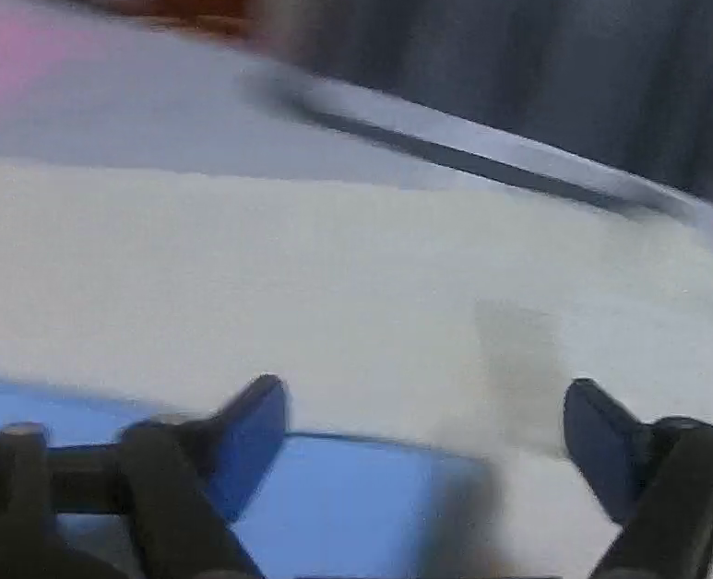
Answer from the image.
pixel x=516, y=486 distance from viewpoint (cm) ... 20.1
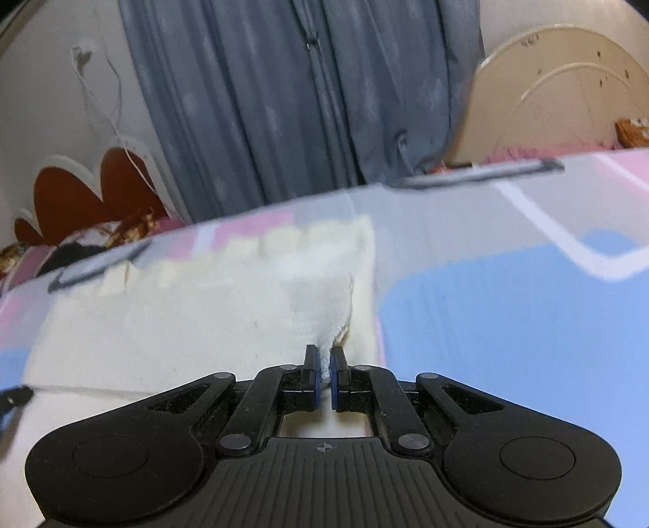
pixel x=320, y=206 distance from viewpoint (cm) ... 31.6
